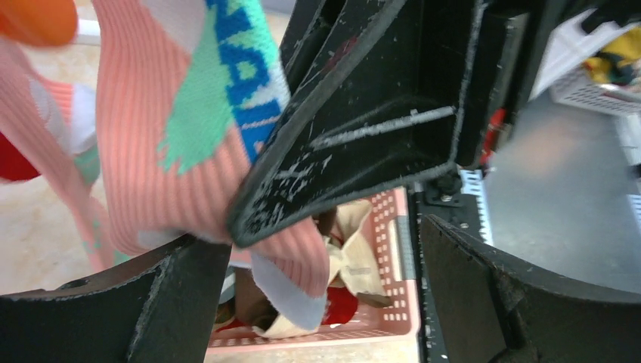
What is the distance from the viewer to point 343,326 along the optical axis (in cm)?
42.6

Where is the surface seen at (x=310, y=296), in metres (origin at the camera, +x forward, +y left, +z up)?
(0.130, 0.006, -0.046)

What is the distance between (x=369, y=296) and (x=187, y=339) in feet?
1.003

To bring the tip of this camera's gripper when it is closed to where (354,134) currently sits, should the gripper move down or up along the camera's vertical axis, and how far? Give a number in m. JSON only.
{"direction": "up", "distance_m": 0.034}

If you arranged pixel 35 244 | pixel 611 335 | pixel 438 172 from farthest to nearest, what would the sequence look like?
pixel 35 244 > pixel 438 172 > pixel 611 335

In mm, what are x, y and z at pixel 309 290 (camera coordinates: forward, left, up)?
(127, 6, -42)

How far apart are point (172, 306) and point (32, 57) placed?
580 mm

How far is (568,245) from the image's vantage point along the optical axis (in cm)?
56.5

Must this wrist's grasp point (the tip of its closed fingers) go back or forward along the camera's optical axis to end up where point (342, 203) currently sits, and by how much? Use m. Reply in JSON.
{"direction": "back", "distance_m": 0.040}

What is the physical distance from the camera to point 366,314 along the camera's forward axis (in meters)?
0.438

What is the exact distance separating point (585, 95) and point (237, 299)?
2.532ft

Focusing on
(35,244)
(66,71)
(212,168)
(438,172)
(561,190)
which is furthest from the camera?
(561,190)

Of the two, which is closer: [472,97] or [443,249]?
[472,97]

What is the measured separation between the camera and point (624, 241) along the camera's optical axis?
0.599 metres

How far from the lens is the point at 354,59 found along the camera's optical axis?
0.272 ft

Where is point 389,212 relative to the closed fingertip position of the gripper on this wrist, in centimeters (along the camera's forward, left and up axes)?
(28.7, -8.5, -2.1)

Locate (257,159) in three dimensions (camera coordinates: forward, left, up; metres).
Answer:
(0.088, 0.018, 0.006)

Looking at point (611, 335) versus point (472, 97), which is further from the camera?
point (472, 97)

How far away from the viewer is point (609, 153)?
68.1 cm

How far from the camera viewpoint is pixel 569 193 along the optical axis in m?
0.613

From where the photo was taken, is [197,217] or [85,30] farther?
[85,30]

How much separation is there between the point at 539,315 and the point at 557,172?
0.692m

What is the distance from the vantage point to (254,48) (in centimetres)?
7.8

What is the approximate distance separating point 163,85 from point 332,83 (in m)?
0.046

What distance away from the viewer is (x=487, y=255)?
0.095 meters

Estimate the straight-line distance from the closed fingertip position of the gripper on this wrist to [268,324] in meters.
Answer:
0.247

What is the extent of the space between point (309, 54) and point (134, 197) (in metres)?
0.068
